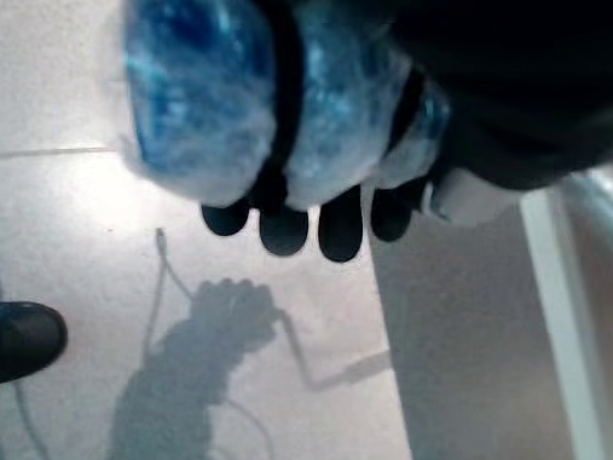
The distance between the lens and the spot at (247, 82) is 7 cm.
The Euclidean distance from the spot at (163, 379) to the spot at (394, 116) measures 39 cm.
Measured from the camera, the spot at (7, 222) is 37 cm away.
The distance from the camera to the spot at (163, 379) is 39 cm.
The spot at (335, 386) is at a depth of 45 cm.
